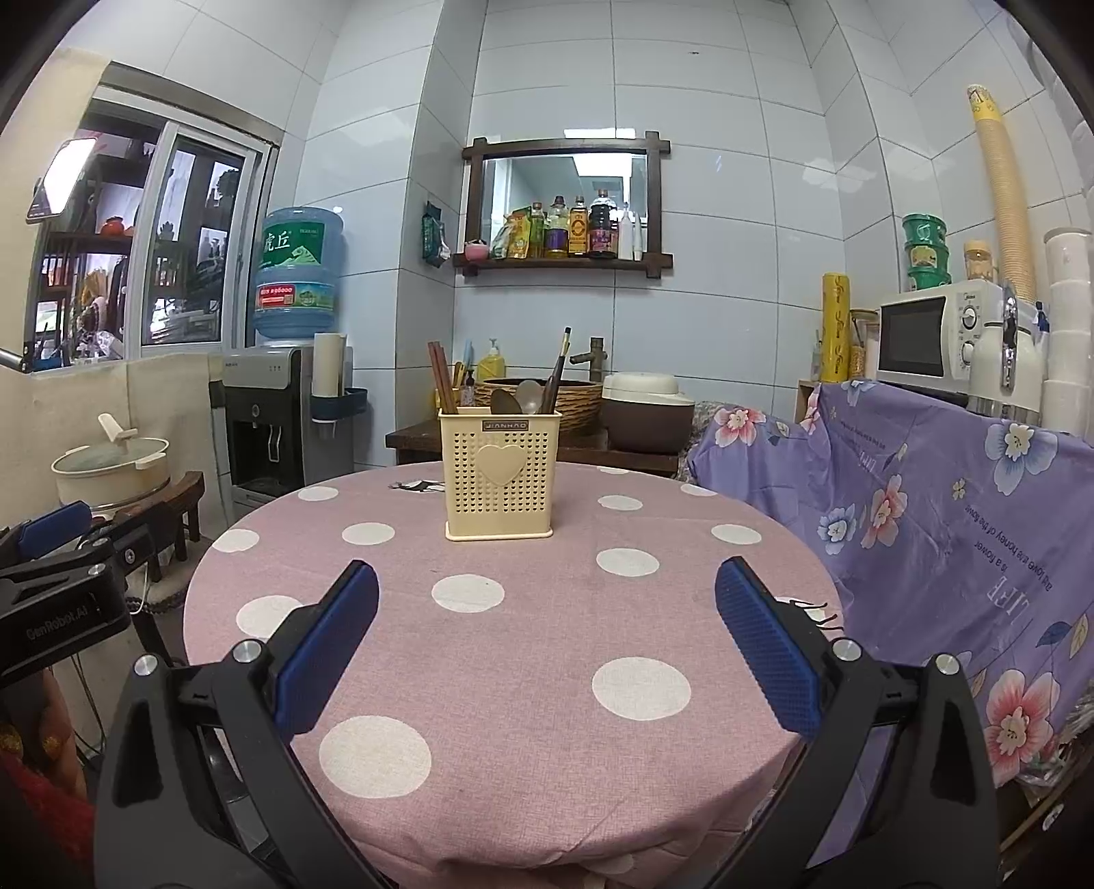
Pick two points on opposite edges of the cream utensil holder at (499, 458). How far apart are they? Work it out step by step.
True size ~ 13.0 cm
Edge pixels: (444, 473), (553, 473)
Size in pixels = 553 - 444 = 109 px
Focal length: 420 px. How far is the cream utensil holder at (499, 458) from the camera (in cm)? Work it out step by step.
Distance from the camera = focal length * true size / size in pixels = 420 * 13.0 / 109 = 50.1 cm
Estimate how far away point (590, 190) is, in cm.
133.8
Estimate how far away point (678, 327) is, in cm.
137.2
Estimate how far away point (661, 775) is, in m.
0.179
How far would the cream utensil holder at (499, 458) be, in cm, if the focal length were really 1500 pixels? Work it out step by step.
Distance from the camera = focal length * true size / size in pixels = 1500 * 13.0 / 109 = 178.9 cm
